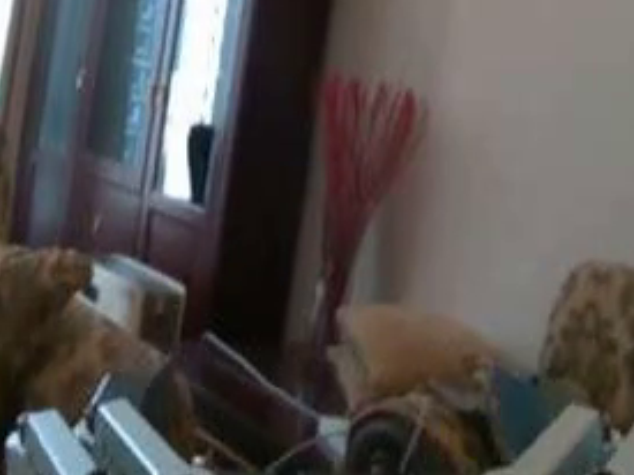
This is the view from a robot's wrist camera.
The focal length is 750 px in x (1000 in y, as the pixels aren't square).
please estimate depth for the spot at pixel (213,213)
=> approx. 267.4 cm
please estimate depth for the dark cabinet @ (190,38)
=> approx. 289.8 cm
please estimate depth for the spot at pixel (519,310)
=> approx. 234.6 cm
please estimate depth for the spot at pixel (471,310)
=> approx. 245.1 cm
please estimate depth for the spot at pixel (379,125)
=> approx. 265.0 cm
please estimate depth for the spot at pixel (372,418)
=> approx. 157.0 cm
